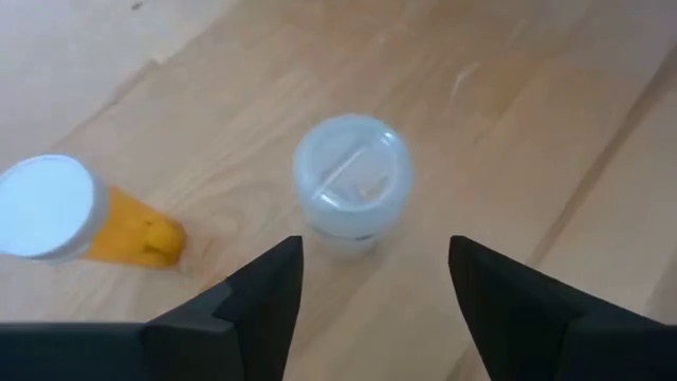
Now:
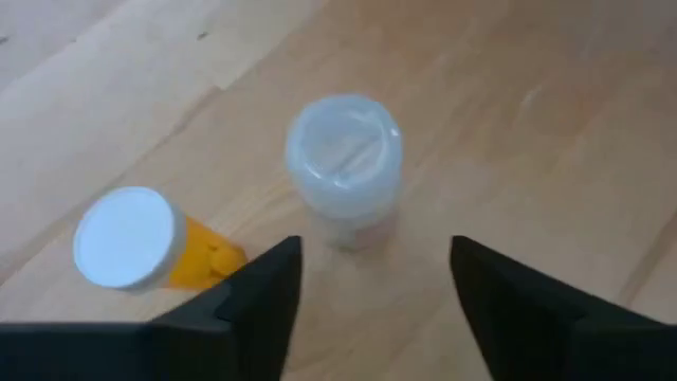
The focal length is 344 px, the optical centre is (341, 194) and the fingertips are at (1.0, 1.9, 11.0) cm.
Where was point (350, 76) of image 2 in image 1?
[294, 54]
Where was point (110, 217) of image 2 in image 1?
[23, 186]
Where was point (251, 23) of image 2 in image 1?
out of view
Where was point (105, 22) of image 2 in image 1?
out of view
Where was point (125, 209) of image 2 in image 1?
[40, 178]
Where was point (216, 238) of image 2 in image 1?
[149, 212]
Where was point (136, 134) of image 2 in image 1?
[64, 108]
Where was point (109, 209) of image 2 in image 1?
[22, 176]
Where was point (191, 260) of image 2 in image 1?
[119, 234]
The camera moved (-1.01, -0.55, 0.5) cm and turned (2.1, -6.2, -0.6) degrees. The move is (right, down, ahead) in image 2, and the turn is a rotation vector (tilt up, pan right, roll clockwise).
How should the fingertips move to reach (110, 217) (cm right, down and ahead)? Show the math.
Match in image 1: (23, 186)
Lens distortion: small
Corrected for the turn = (23, 186) rotated by (-2.1, 6.2, 0.6) degrees = (86, 196)
Parallax in x = 86 - 110 = -24 px
Pixels from centre = 86 - 341 = -255 px
Depth = (focal length × move right - pixels from centre × move ahead) / parallax = (344 × (-1.01) - (-255) × 0.5) / (-24) = (-347.44 - (-127.5)) / (-24) = -219.94 / (-24) = 9.2 cm
Right of the camera = (x - centre x) × depth / focal length = (110 - 341) × 9.2 / 344 = -6.2 cm
Down from the camera = (y - centre y) × depth / focal length = (217 - 194) × 9.2 / 344 = 0.6 cm
From the fingertips = (right, down, depth) - fingertips = (-6.2, 0.6, 9.2) - (1.0, 1.9, 11.0) = (-7.2, -1.3, -1.8) cm
Between the fingers? no
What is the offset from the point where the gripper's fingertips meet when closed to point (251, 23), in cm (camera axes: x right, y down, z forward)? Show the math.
Match in image 1: out of view, so can't triangulate
Depth ≈ 19.3 cm
Right of the camera = (x - centre x) × depth / focal length = (251 - 341) × 19.3 / 344 = -5.0 cm
Down from the camera = (y - centre y) × depth / focal length = (23 - 194) × 19.3 / 344 = -9.6 cm
From the fingertips = (right, down, depth) - fingertips = (-5.0, -9.6, 19.3) - (1.0, 1.9, 11.0) = (-6.0, -11.5, 8.3) cm
Between the fingers? no
